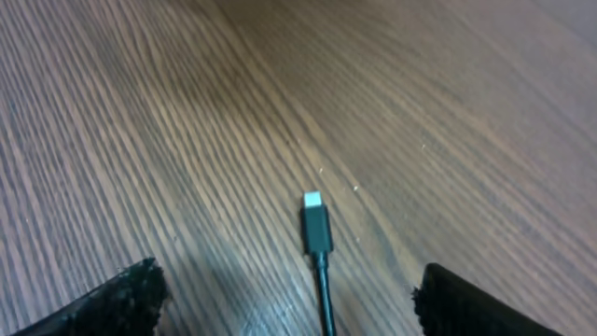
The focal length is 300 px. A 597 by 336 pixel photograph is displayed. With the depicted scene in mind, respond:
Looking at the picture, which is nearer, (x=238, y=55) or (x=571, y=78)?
(x=238, y=55)

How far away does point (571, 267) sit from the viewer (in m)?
0.167

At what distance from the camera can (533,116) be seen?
0.232 meters

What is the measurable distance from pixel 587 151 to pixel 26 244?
1.117ft

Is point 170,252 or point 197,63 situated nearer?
point 170,252

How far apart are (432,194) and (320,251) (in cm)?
7.8

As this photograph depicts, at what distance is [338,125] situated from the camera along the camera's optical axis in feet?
0.563

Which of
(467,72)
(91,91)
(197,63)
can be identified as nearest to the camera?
(91,91)

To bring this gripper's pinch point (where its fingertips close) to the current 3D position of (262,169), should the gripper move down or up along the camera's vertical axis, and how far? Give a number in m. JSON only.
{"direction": "up", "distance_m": 0.034}

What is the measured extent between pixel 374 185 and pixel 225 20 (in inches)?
5.40

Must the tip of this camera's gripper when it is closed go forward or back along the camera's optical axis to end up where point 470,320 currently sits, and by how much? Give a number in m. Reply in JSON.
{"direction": "back", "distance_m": 0.026}

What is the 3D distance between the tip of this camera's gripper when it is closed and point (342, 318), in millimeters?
42

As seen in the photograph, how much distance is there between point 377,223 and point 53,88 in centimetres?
16.3

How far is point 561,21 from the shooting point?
34.6cm

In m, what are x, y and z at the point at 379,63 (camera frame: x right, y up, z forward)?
(0.058, 0.072, 0.211)

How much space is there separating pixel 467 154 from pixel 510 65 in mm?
135

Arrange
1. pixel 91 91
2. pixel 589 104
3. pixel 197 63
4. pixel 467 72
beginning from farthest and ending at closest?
1. pixel 589 104
2. pixel 467 72
3. pixel 197 63
4. pixel 91 91

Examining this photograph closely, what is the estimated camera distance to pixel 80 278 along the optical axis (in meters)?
0.104

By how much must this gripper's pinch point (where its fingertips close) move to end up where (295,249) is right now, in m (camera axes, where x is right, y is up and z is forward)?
(0.000, -0.001, 0.035)

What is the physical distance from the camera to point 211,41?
0.177m

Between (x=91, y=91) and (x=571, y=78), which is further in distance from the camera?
(x=571, y=78)

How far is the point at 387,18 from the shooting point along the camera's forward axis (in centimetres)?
24.4

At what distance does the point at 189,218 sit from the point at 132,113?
0.059m

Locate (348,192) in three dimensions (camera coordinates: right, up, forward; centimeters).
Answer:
(2.6, -1.3, 15.1)

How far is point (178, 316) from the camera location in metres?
0.107

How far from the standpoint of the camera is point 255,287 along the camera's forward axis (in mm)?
118

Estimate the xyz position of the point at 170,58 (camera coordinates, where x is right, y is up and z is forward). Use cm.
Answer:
(-6.8, 5.9, 16.3)
